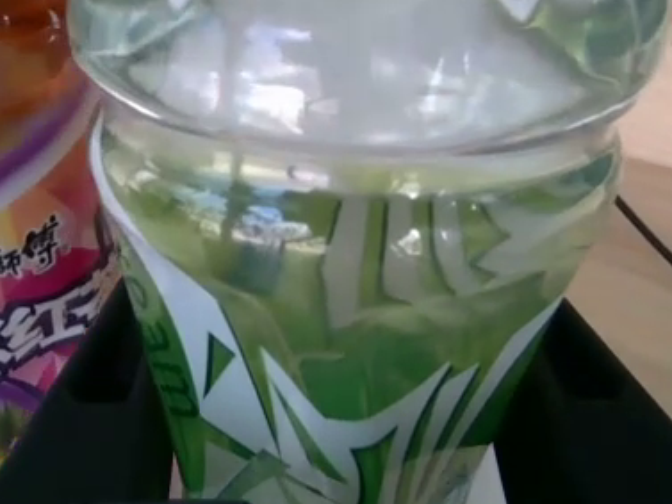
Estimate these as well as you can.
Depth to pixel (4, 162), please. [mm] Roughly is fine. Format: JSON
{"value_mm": 99}

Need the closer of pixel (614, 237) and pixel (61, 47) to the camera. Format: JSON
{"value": "pixel (61, 47)"}

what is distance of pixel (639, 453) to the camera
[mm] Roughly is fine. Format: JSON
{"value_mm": 74}

